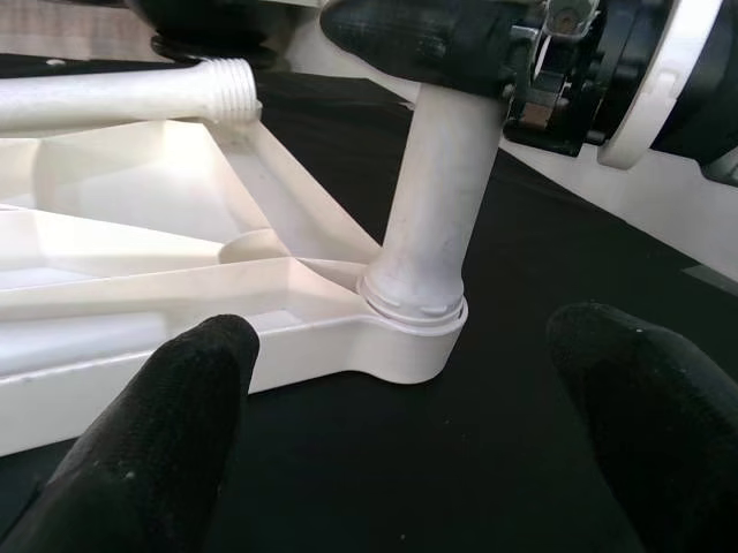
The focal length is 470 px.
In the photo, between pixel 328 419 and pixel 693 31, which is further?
pixel 328 419

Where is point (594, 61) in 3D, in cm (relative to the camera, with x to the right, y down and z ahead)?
(6.3, -6.2, 13.4)

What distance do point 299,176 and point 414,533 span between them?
272 millimetres

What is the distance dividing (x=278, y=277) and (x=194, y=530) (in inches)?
6.15

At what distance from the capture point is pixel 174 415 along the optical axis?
65mm

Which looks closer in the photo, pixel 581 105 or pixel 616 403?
pixel 616 403

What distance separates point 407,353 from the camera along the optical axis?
0.756ft

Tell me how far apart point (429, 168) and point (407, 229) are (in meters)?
0.032

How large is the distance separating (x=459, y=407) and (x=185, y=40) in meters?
0.878

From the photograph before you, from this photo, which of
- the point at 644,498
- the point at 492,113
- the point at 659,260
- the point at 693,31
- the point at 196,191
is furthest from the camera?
the point at 659,260

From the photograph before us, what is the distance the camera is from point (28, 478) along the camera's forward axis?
156mm

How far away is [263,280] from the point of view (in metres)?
0.214

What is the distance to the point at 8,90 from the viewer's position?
284mm

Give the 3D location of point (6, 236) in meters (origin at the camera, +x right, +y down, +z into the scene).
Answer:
(-0.156, -0.017, 0.198)

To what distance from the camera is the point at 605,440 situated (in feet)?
0.262

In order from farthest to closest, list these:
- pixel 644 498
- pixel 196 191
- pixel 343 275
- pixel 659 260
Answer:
1. pixel 659 260
2. pixel 196 191
3. pixel 343 275
4. pixel 644 498

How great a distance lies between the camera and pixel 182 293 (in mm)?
196

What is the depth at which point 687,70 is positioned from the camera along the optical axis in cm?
12.1

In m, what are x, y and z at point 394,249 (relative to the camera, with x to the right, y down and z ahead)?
(0.009, -0.013, 0.215)

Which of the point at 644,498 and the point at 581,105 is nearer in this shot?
the point at 644,498

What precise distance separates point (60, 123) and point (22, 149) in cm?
4.1

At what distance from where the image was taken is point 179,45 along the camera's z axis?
33.65 inches

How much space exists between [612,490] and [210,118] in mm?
374
